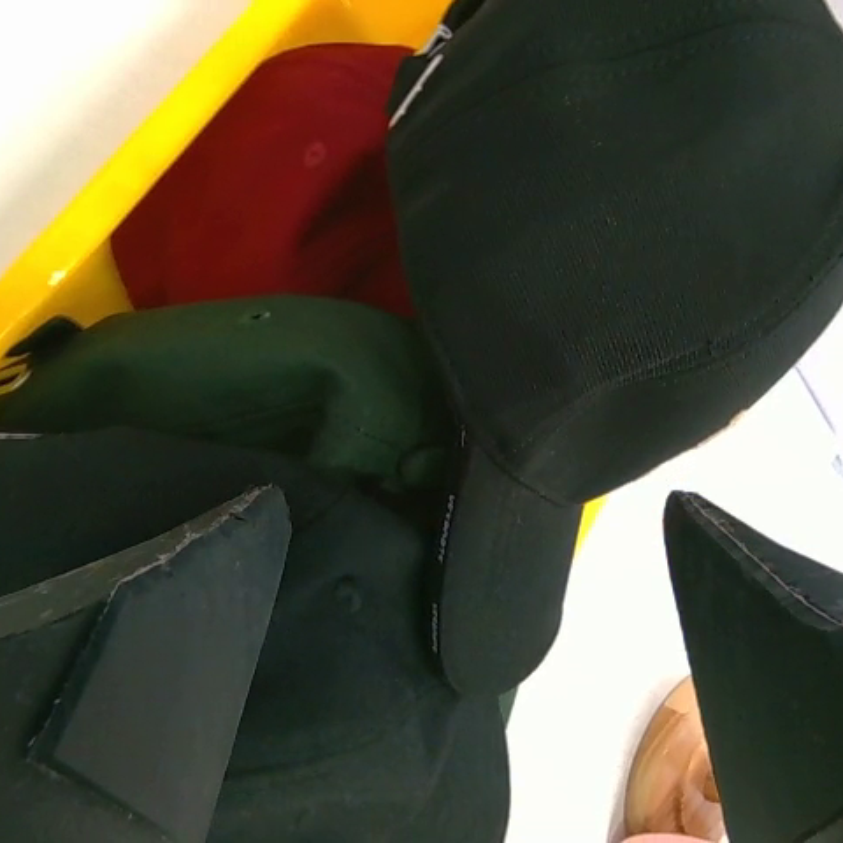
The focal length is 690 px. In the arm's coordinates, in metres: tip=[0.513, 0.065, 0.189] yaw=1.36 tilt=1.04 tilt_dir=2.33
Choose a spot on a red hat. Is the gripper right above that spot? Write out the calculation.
Red hat: at (274, 202)
Where the gripper would land: (390, 486)
Offset right in the image ≈ -0.001 m
Offset up in the image ≈ 0.077 m
Image right, in the arm's axes = (cos(yaw), sin(yaw)) = (cos(1.36), sin(1.36)) = (0.209, 0.978)
Image up, in the arm's axes = (-sin(yaw), cos(yaw)) = (-0.978, 0.209)
Move = offset right × image right + offset up × image up = -0.001 × (0.209, 0.978) + 0.077 × (-0.978, 0.209) = (-0.076, 0.015) m
New position = tip + move = (0.513, 0.065) + (-0.076, 0.015) = (0.437, 0.080) m
Distance to move = √((-0.076)² + 0.015²) = 0.077 m
Lined up (within 0.02 m)? 0.077 ≥ 0.02, so no
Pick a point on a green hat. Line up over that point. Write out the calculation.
Green hat: at (325, 381)
Where the gripper would land: (390, 486)
Offset right in the image ≈ -0.014 m
Offset up in the image ≈ 0.026 m
Image right, in the arm's axes = (cos(yaw), sin(yaw)) = (cos(1.36), sin(1.36)) = (0.209, 0.978)
Image up, in the arm's axes = (-sin(yaw), cos(yaw)) = (-0.978, 0.209)
Move = offset right × image right + offset up × image up = -0.014 × (0.209, 0.978) + 0.026 × (-0.978, 0.209) = (-0.028, -0.008) m
New position = tip + move = (0.513, 0.065) + (-0.028, -0.008) = (0.485, 0.057) m
Distance to move = √((-0.028)² + (-0.008)²) = 0.029 m
Lined up before the move (within 0.02 m)? 0.029 ≥ 0.02, so no
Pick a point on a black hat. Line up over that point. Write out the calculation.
Black hat: at (634, 183)
Where the gripper would land: (390, 486)
Offset right in the image ≈ 0.032 m
Offset up in the image ≈ 0.070 m
Image right, in the arm's axes = (cos(yaw), sin(yaw)) = (cos(1.36), sin(1.36)) = (0.209, 0.978)
Image up, in the arm's axes = (-sin(yaw), cos(yaw)) = (-0.978, 0.209)
Move = offset right × image right + offset up × image up = 0.032 × (0.209, 0.978) + 0.070 × (-0.978, 0.209) = (-0.062, 0.046) m
New position = tip + move = (0.513, 0.065) + (-0.062, 0.046) = (0.451, 0.111) m
Distance to move = √((-0.062)² + 0.046²) = 0.077 m
Lined up before the move (within 0.02 m)? 0.077 ≥ 0.02, so no
